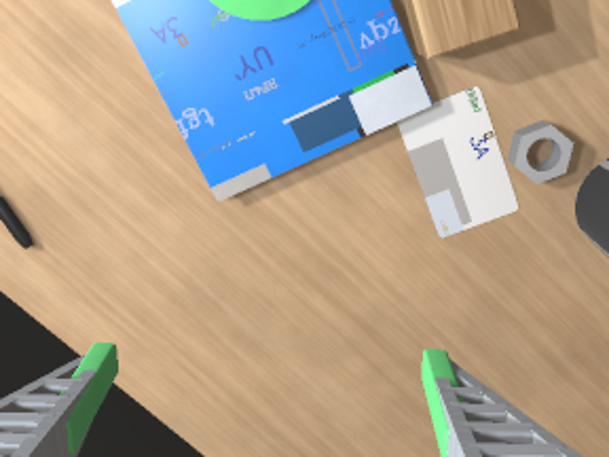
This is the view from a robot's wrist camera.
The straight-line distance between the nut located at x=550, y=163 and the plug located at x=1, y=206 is 350 millimeters.
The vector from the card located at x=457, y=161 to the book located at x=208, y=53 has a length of 168 millimeters.
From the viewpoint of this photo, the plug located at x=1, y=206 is 437 millimeters away.
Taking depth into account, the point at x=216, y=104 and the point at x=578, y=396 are 324 millimeters apart.
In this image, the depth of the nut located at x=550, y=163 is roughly 416 millimeters.
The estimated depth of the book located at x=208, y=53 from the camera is 395 millimeters.
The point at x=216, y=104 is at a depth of 404 millimeters.
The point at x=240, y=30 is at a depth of 390 millimeters.
